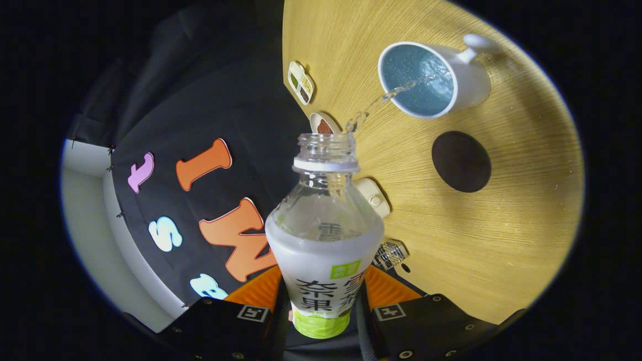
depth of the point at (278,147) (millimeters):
729
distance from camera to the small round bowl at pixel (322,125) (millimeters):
562
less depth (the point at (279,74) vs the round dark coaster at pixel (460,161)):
round dark coaster at pixel (460,161)
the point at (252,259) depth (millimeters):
658
